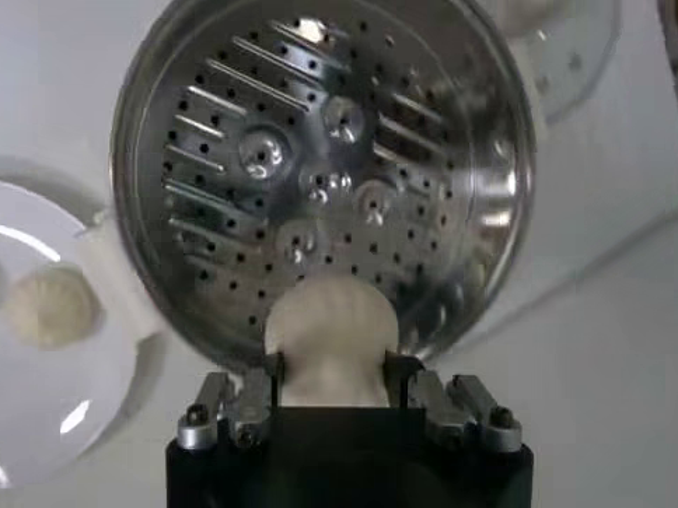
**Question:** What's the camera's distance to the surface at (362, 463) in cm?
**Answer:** 13.5

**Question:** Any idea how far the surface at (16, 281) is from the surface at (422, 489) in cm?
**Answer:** 44.5

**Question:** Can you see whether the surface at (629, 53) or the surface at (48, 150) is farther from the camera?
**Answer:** surface at (629, 53)

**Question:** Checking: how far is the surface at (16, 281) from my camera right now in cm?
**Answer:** 42.0

